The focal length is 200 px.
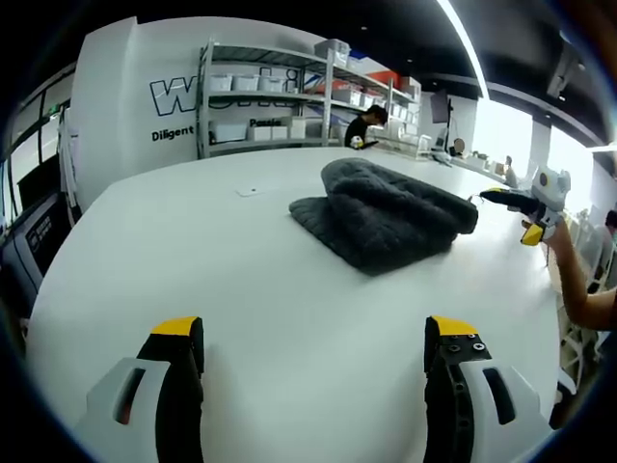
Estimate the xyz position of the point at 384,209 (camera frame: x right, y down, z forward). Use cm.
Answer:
(8.5, -2.5, 23.4)

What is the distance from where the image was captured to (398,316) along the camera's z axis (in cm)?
15.5

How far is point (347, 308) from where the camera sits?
0.540 ft

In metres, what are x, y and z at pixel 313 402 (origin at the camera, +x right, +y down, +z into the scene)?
(0.001, 0.105, 0.092)

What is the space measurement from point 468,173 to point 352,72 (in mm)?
2242

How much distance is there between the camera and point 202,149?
189.2cm

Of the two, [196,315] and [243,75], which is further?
[243,75]

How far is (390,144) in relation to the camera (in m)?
1.25

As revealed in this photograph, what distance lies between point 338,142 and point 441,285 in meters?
2.88

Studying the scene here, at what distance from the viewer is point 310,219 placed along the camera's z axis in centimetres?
27.6

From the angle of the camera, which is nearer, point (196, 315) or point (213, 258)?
point (196, 315)

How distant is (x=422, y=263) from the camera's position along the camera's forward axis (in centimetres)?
22.1

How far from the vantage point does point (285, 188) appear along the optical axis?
430mm

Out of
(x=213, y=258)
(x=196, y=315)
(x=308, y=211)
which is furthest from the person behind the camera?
(x=308, y=211)

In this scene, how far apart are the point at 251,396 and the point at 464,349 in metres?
0.12

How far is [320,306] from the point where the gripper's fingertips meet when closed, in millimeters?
44

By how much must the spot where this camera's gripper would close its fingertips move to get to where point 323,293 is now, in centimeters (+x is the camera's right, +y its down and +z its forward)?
(1.2, 0.7, 5.5)

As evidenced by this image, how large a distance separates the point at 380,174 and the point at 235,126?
7.263ft

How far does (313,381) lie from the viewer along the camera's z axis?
10.6 centimetres

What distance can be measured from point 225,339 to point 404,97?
15.406 feet

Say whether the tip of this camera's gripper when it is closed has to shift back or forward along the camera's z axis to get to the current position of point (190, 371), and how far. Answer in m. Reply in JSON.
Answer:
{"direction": "back", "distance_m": 0.066}

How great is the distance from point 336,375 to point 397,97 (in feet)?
15.84

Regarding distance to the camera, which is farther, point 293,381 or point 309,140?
point 309,140

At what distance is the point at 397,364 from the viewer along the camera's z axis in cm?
11.5

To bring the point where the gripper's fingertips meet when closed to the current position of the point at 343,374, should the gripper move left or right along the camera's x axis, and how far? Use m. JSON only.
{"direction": "right", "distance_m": 0.023}

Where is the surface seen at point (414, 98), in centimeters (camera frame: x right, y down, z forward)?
(232.9, -302.4, 356.8)

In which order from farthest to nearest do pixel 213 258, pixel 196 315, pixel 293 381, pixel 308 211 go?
pixel 308 211
pixel 213 258
pixel 196 315
pixel 293 381
